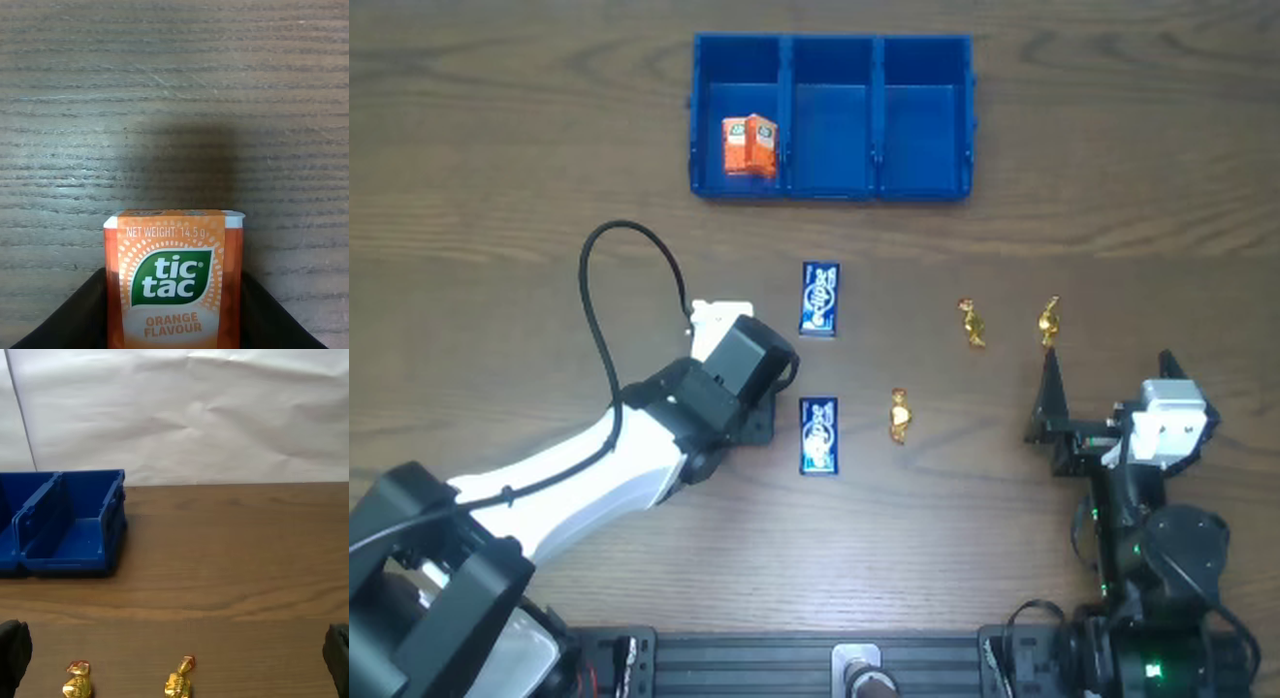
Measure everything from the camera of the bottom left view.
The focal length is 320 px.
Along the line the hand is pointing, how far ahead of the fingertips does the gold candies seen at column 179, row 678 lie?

4 in

